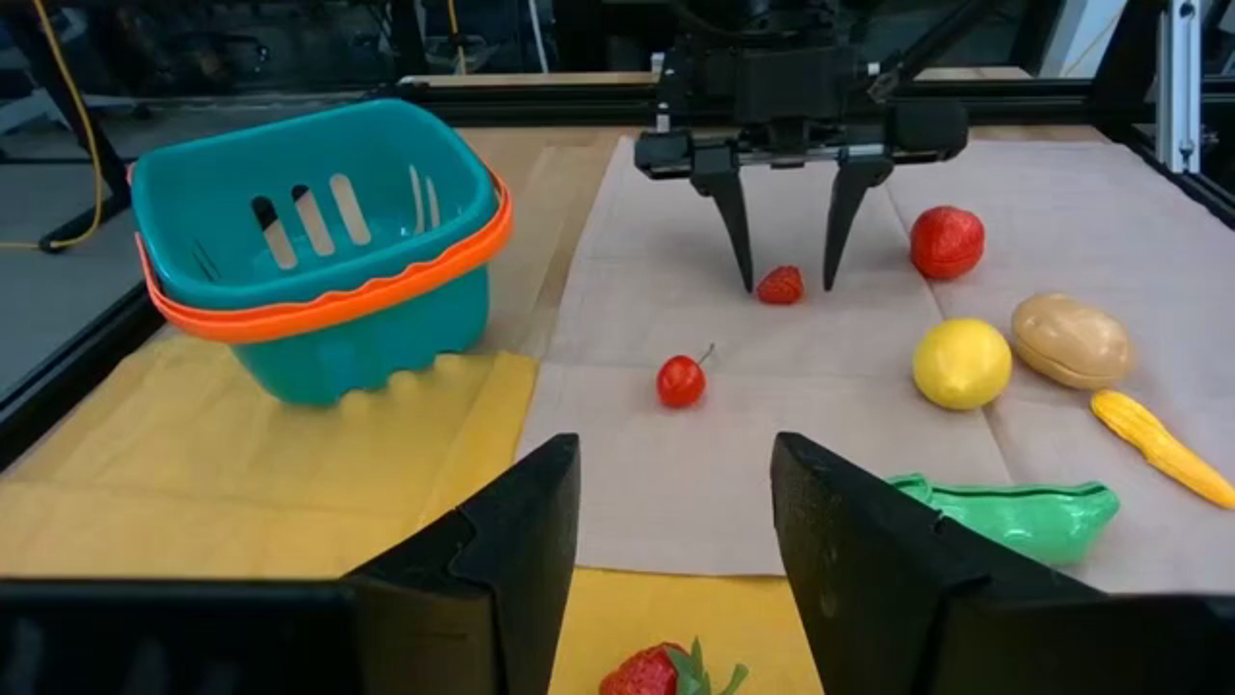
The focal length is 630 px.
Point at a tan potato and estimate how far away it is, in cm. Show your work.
Position in the image: (1071, 338)
Edges: (1053, 379), (1090, 305)
Apparent span = √((1090 − 1053)² + (379 − 305)²) = 83 px
Actual span ≈ 4.1 cm
Distance from the camera = focal length × actual span / apparent span = 630 × 4.1 / 83 = 31.1 cm
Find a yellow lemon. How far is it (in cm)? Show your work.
Position in the image: (961, 361)
Edges: (961, 319), (961, 408)
Apparent span = 408 − 319 = 89 px
Actual span ≈ 4.2 cm
Distance from the camera = focal length × actual span / apparent span = 630 × 4.2 / 89 = 29.7 cm
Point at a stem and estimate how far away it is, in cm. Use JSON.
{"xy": [709, 352], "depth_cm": 34.9}
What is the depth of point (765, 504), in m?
0.269
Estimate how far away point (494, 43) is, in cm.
254.3
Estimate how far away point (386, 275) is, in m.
0.278
